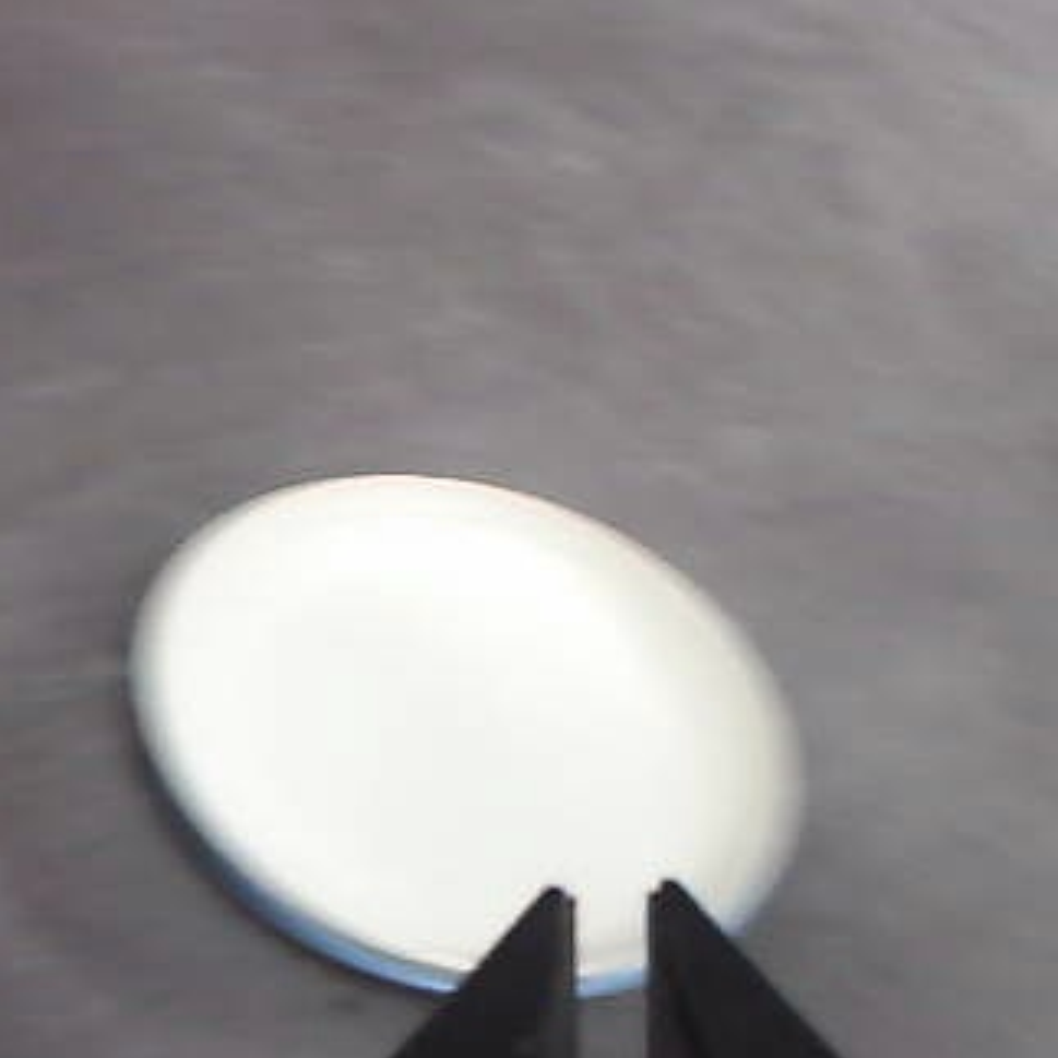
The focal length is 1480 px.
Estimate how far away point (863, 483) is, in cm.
65.0
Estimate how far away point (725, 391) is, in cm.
67.2
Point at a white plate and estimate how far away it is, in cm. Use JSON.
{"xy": [434, 699], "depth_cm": 50.1}
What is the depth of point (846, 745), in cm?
53.8
